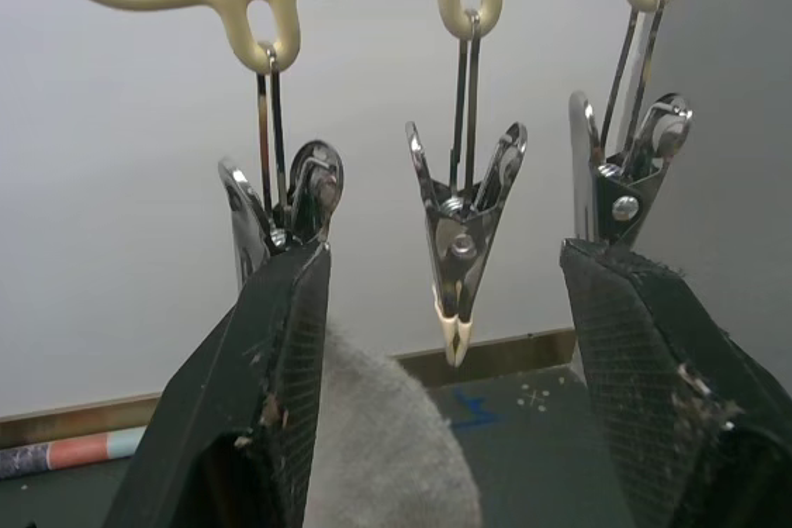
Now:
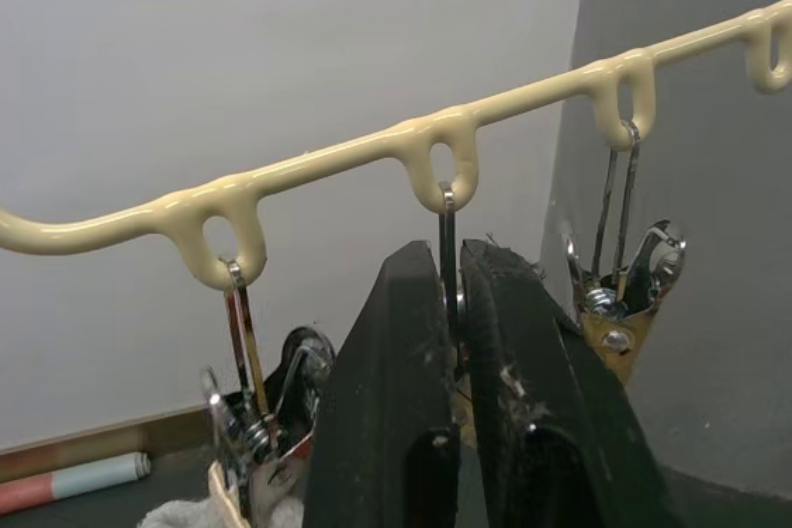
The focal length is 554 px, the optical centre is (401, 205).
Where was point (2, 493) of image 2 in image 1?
[61, 448]
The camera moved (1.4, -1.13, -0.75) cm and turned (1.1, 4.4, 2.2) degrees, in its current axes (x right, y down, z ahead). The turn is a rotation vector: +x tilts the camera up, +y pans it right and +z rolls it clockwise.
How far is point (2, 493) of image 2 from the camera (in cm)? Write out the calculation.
Match in image 1: (61, 448)
Lens distortion: small
Corrected for the turn = (61, 448) rotated by (-1.1, -4.4, -2.2) degrees = (7, 488)
Parallax in x = 7 - 2 = 5 px, too small to triangulate
Estimated depth ≈ 88.0 cm
